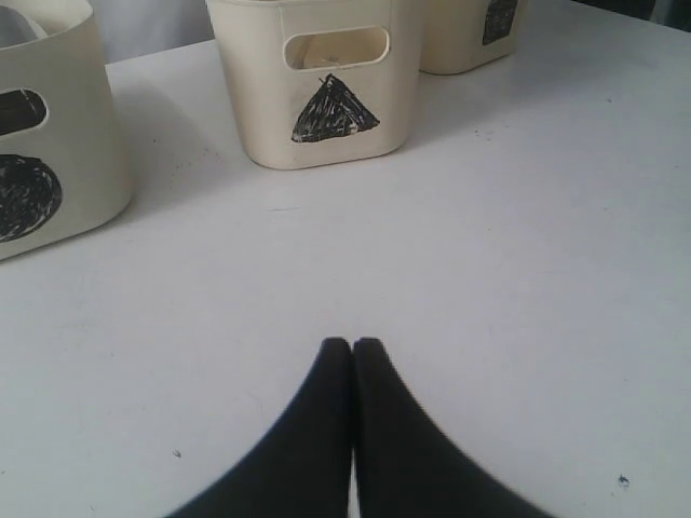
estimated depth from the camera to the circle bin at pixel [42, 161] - 34.8 centimetres
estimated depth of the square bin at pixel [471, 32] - 58.9 centimetres
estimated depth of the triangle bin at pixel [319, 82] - 41.1 centimetres
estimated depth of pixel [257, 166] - 47.6 centimetres
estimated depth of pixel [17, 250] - 37.5 centimetres
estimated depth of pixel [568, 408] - 27.1 centimetres
